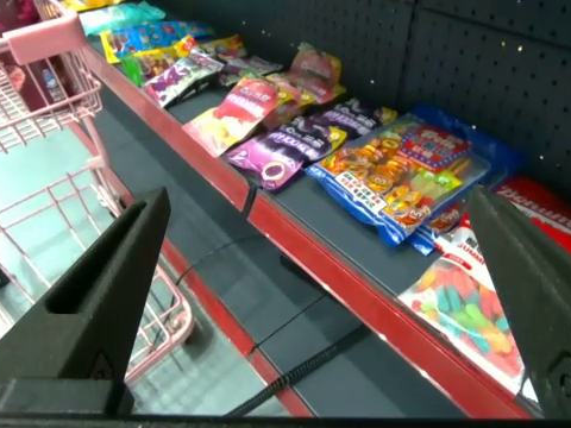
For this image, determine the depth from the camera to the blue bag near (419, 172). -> 47.3 centimeters
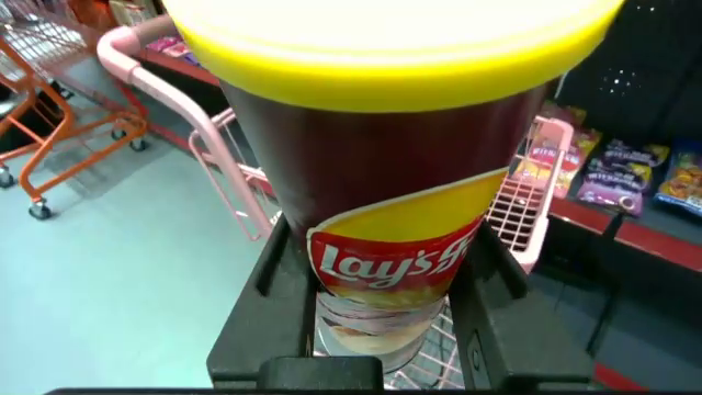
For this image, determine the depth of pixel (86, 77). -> 204.2 centimeters
